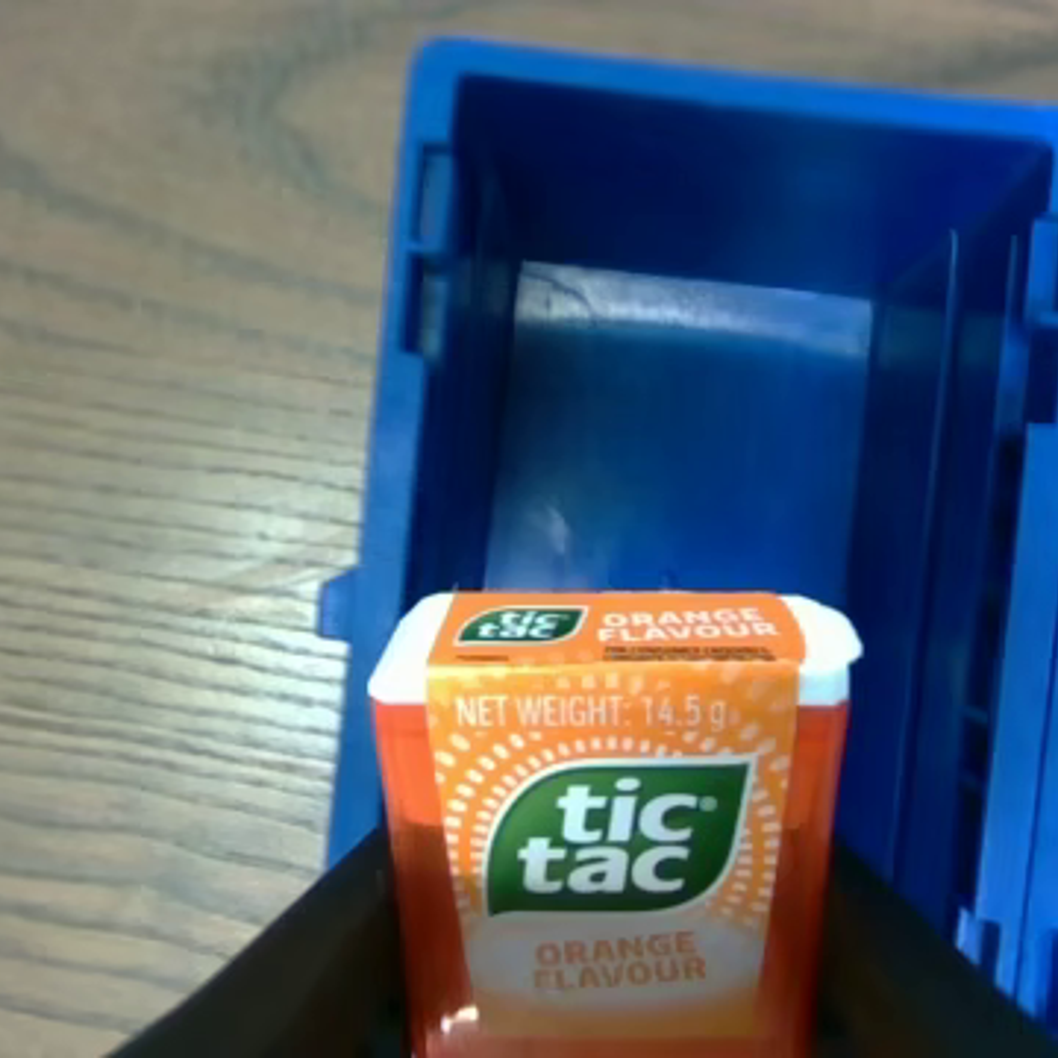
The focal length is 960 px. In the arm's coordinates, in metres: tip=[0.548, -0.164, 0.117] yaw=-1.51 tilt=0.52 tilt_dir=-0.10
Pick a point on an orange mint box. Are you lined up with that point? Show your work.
Orange mint box: pixel (621, 771)
Spot straight below the gripper: (593, 884)
Offset right in the image ≈ 0.001 m
Offset up in the image ≈ 0.017 m
Image right, in the arm's axes = (cos(yaw), sin(yaw)) = (cos(-1.51), sin(-1.51)) = (0.061, -0.998)
Image up, in the arm's axes = (-sin(yaw), cos(yaw)) = (0.998, 0.061)
Move = offset right × image right + offset up × image up = 0.001 × (0.061, -0.998) + 0.017 × (0.998, 0.061) = (0.017, 0.000) m
Goal = tip + move = (0.548, -0.164) + (0.017, 0.000) = (0.565, -0.164) m
Length of the move = √(0.017² + 0.000²) = 0.017 m
Lined up (within 0.02 m)? 0.017 < 0.02, so yes
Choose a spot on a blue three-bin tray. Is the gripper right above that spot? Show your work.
Blue three-bin tray: pixel (442, 351)
Spot straight below the gripper: (593, 884)
Offset right in the image ≈ -0.022 m
Offset up in the image ≈ 0.064 m
Image right, in the arm's axes = (cos(yaw), sin(yaw)) = (cos(-1.51), sin(-1.51)) = (0.061, -0.998)
Image up, in the arm's axes = (-sin(yaw), cos(yaw)) = (0.998, 0.061)
Move = offset right × image right + offset up × image up = -0.022 × (0.061, -0.998) + 0.064 × (0.998, 0.061) = (0.063, 0.026) m
Goal = tip + move = (0.548, -0.164) + (0.063, 0.026) = (0.611, -0.138) m
Length of the move = √(0.063² + 0.026²) = 0.068 m
Lined up (within 0.02 m)? 0.068 ≥ 0.02, so no
